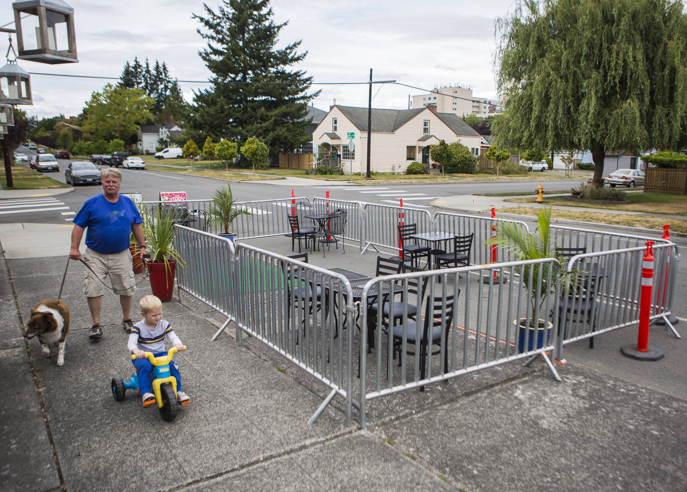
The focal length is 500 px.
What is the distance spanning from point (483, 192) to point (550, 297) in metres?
24.3

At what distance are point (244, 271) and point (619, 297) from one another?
4.41 metres

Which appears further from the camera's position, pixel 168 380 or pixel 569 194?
pixel 569 194

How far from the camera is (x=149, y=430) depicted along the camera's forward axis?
3951 millimetres

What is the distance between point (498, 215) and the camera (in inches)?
742

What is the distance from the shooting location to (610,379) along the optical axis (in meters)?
4.92

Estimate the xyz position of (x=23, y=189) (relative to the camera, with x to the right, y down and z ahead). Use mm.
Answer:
(-18487, -3261, 29062)

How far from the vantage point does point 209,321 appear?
21.7 ft

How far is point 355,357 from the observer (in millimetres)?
5461

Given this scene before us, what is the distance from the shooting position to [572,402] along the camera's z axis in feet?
14.6

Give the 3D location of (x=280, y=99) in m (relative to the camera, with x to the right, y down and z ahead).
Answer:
(-6.51, -15.14, 52.00)

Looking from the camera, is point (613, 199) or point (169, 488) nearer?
point (169, 488)

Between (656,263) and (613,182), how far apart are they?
34.6m

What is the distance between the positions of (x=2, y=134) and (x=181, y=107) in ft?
140

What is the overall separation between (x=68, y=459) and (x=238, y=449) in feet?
3.89

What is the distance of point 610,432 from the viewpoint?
3.95 metres

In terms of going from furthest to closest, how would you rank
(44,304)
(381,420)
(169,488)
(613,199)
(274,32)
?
(274,32) > (613,199) > (44,304) > (381,420) > (169,488)

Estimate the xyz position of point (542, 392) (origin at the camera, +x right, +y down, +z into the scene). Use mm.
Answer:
(1833, 1351, 4617)

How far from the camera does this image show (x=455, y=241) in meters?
8.75

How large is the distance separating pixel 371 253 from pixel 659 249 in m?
6.43

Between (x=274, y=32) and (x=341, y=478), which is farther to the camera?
(x=274, y=32)

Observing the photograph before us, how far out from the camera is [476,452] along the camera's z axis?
3.66 metres

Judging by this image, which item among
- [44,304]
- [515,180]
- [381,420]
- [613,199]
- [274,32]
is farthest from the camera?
[274,32]
